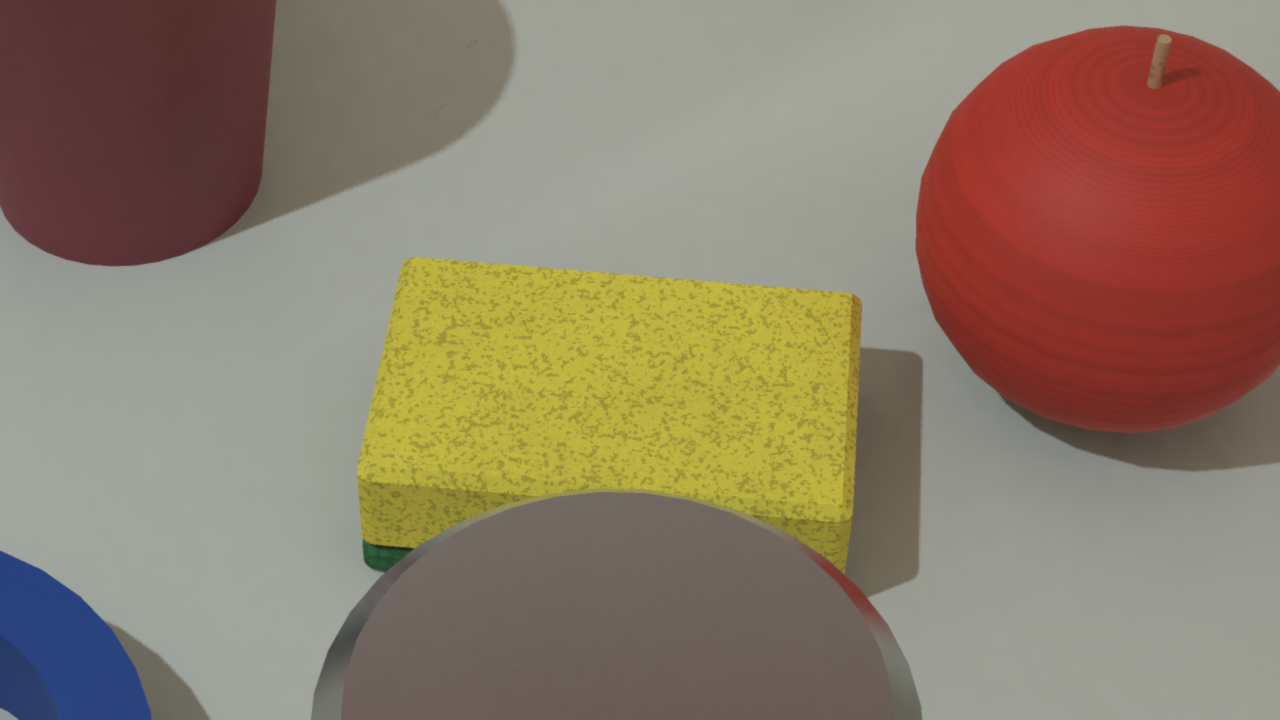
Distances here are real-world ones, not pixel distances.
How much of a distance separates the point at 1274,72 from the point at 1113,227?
0.466ft

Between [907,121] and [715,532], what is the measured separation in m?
0.239

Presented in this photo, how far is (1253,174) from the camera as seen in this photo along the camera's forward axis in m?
0.447

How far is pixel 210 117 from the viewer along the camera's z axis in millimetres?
492

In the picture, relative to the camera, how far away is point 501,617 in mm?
318

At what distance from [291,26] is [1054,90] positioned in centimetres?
18.8

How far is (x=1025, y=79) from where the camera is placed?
46.3 centimetres

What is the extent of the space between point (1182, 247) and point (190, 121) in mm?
185

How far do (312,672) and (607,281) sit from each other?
0.090 meters

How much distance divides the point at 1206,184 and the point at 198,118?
18.6 cm

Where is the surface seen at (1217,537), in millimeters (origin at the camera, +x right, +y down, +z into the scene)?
(105, 32, 474)

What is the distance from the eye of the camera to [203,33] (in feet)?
1.553

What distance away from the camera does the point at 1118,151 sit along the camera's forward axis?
17.54 inches

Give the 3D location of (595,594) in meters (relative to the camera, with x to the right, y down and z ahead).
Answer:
(-0.005, 0.029, 0.321)

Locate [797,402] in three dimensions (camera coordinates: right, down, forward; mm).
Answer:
(28, 7, 458)

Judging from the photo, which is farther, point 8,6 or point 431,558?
point 8,6

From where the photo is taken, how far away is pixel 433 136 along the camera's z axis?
1.786 feet

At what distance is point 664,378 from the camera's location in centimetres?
46.1

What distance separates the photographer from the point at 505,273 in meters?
0.478

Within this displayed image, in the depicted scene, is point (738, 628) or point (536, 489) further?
point (536, 489)
